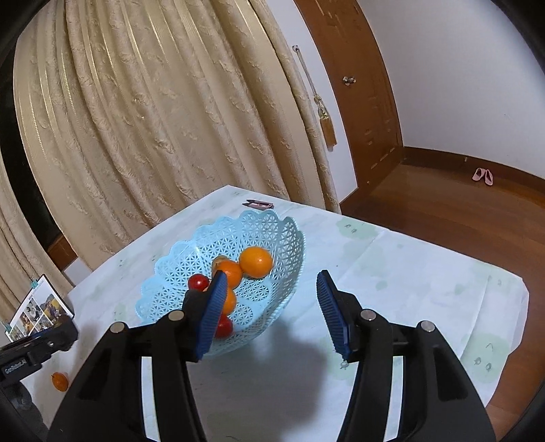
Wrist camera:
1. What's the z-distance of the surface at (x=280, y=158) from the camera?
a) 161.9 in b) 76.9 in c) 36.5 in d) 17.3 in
c) 36.5 in
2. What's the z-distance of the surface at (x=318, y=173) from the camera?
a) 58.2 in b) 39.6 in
b) 39.6 in
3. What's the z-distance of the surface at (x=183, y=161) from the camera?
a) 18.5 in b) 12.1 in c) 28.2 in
c) 28.2 in
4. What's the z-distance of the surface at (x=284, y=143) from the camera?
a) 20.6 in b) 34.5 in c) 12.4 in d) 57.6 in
b) 34.5 in
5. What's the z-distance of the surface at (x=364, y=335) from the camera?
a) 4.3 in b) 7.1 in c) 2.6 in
c) 2.6 in
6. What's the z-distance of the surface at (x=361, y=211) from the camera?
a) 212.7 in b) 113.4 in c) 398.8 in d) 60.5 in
d) 60.5 in
